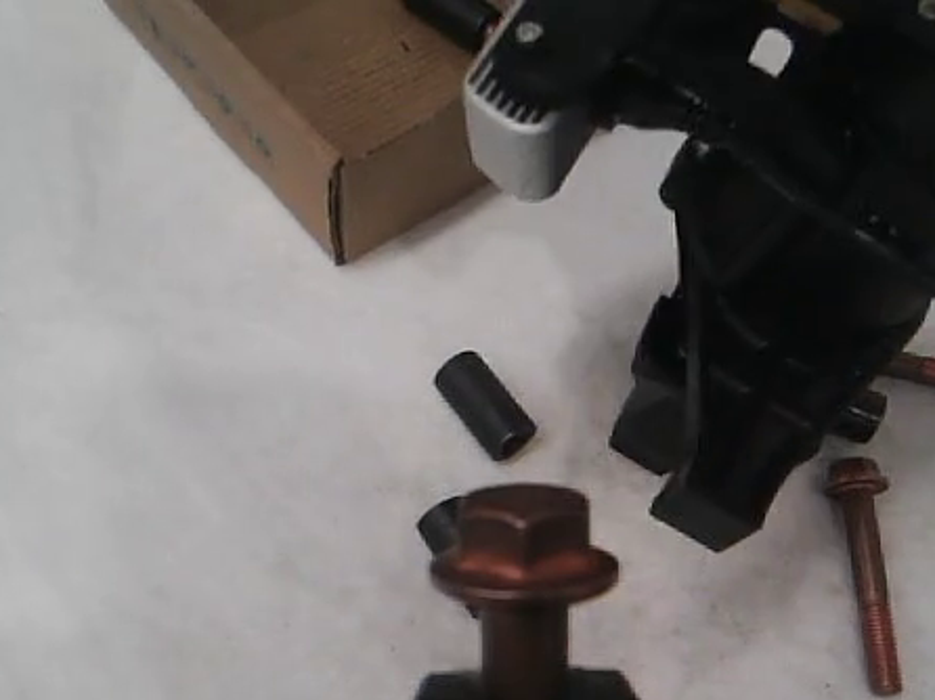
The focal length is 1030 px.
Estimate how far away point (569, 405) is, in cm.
35.3
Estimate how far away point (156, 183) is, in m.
0.369
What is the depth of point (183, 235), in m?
0.360
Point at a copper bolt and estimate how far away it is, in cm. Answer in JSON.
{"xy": [854, 483], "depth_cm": 34.1}
